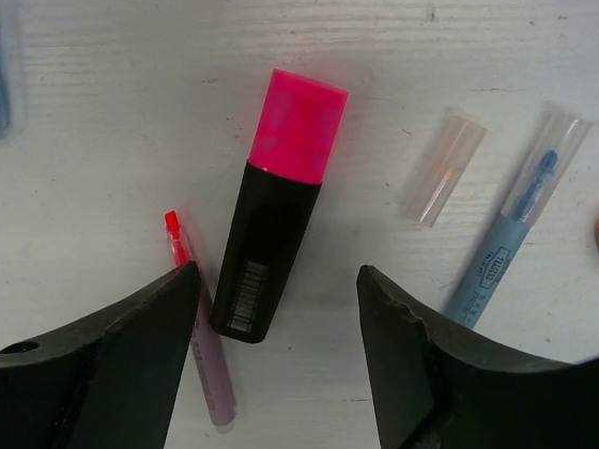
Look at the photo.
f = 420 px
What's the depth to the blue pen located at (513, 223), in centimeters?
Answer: 14.9 cm
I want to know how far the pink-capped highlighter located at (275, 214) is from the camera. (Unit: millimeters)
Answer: 148 mm
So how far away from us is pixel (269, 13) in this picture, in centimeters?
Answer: 14.0 cm
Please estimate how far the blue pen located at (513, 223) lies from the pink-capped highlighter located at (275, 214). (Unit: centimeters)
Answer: 8.5 cm
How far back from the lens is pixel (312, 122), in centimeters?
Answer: 13.7 cm
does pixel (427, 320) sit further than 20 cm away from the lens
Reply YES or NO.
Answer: NO
